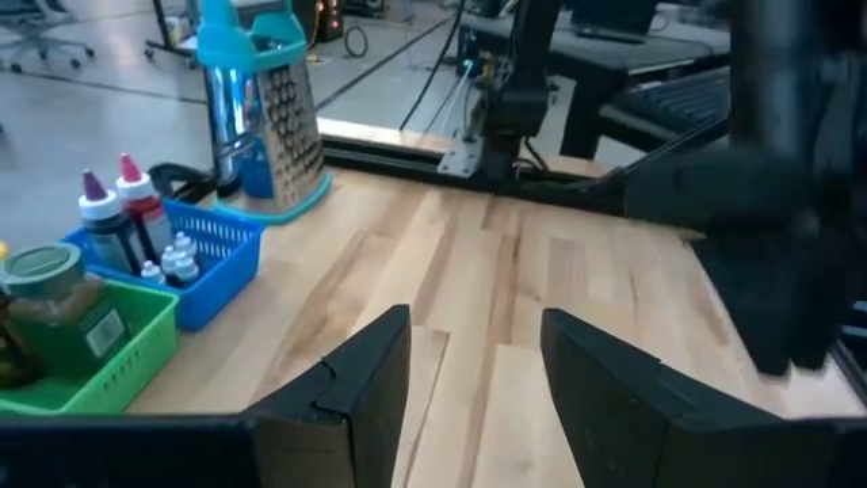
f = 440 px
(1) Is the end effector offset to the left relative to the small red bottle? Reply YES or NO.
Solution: NO
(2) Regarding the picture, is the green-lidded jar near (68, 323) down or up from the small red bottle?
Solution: down
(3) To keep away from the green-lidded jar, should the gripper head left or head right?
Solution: right
